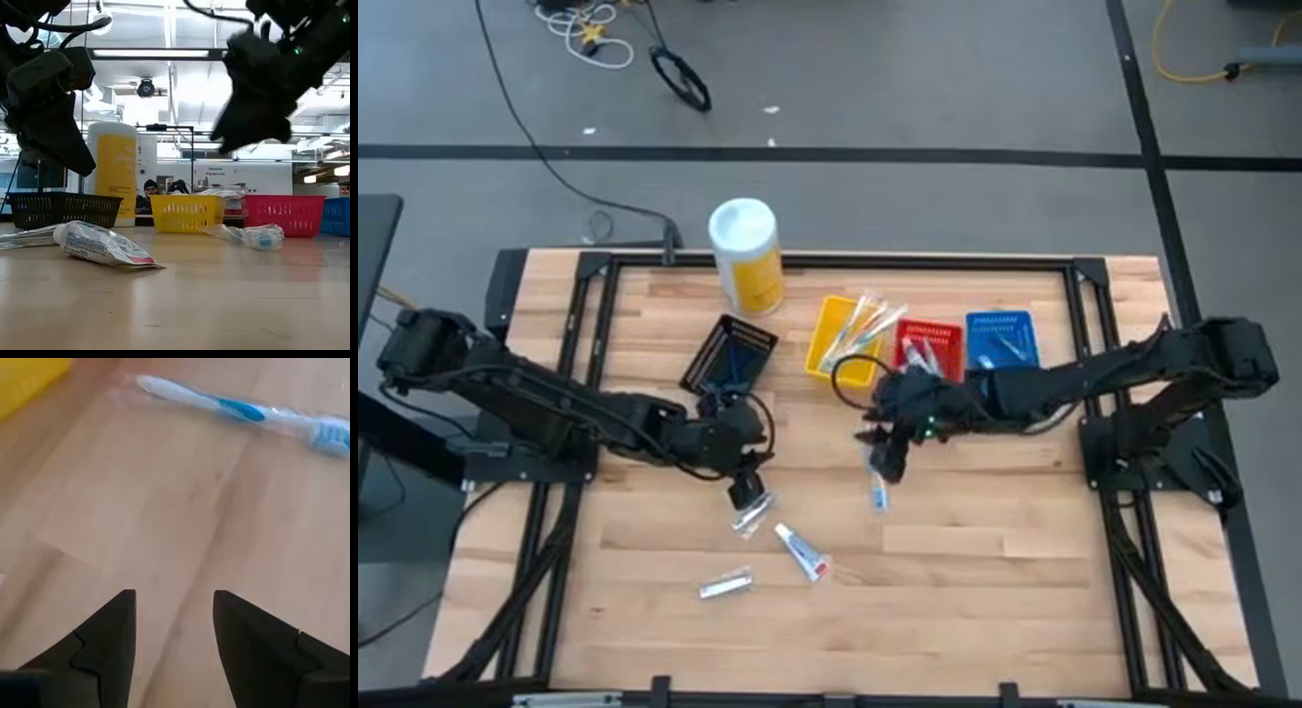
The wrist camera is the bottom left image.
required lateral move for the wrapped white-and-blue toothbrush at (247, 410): right
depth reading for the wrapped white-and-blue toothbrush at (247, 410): 23.0 cm
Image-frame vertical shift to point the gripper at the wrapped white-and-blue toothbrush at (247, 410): up
